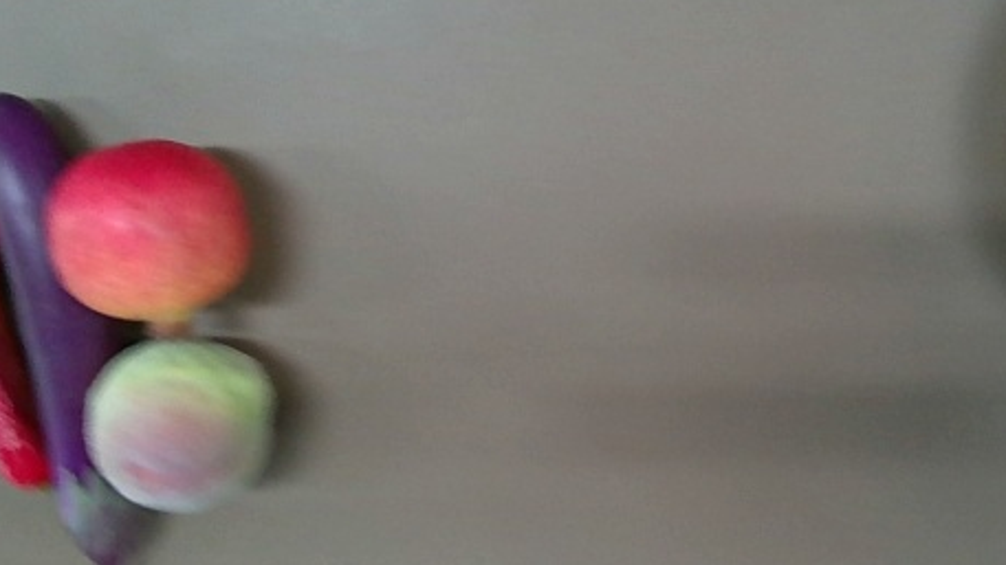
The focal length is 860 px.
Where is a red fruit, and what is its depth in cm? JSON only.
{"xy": [144, 216], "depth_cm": 33.6}
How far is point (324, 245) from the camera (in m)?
0.404
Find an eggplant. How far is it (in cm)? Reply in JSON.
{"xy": [71, 341], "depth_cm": 38.1}
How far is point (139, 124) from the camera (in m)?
0.398
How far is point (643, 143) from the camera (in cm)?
38.2
